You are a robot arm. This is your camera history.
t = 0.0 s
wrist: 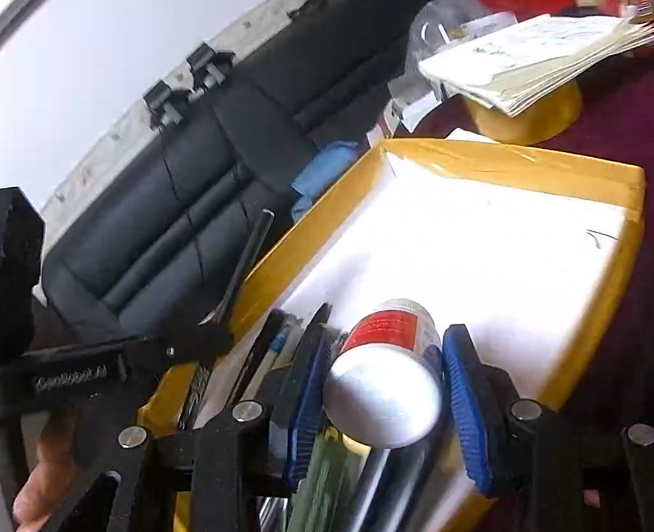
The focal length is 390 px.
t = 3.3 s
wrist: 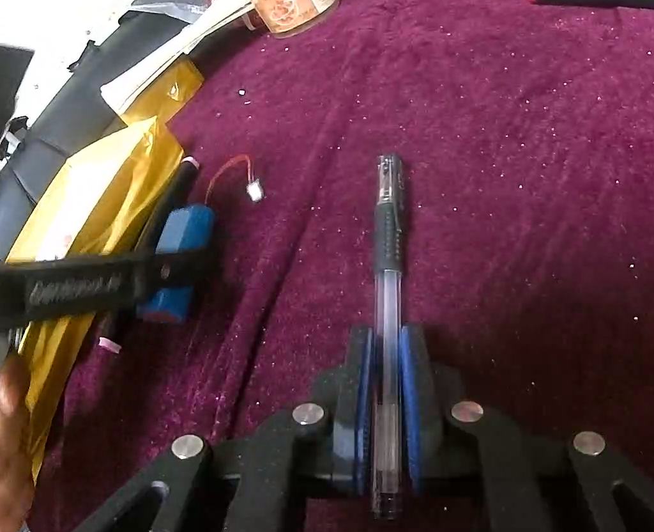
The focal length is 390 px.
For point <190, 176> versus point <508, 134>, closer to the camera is point <508, 134>.
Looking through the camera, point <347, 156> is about 196 millimeters away.
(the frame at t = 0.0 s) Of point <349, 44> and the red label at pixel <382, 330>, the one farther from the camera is point <349, 44>.
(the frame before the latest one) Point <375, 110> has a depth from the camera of 1109 millimeters.
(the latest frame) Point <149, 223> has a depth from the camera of 247 millimeters.
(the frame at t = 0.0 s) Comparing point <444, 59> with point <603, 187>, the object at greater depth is point <444, 59>.
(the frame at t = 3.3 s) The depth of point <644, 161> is 111 millimeters.
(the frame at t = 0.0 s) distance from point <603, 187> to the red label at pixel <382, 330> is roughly 181 millimeters
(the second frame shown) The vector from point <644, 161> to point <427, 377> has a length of 119 millimeters.
